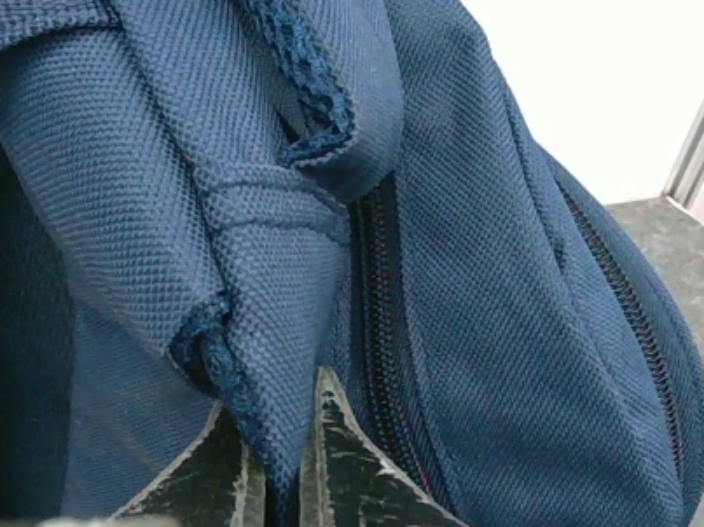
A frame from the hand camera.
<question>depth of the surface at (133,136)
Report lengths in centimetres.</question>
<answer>About 10.3 centimetres.</answer>
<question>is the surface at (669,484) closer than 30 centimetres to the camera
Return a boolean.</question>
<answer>True</answer>
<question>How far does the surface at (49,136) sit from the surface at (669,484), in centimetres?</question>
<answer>About 12.1 centimetres.</answer>
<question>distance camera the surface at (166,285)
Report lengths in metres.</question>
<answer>About 0.100 metres.</answer>
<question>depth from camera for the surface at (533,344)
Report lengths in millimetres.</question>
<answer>About 137 millimetres.</answer>
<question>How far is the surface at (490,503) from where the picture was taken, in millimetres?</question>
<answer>About 143 millimetres.</answer>
